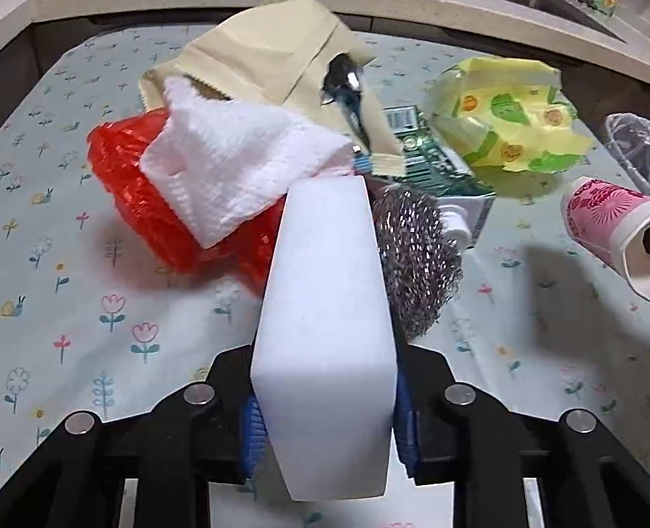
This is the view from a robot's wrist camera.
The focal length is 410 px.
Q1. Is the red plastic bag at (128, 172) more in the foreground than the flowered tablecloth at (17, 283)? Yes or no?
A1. yes

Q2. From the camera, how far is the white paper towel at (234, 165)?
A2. roughly 16.8 cm

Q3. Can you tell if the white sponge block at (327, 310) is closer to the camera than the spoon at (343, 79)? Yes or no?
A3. yes

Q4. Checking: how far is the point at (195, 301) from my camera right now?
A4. roughly 21.9 cm

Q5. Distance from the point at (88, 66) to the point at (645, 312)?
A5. roughly 61.0 cm

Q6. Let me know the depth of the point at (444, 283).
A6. roughly 18.5 cm

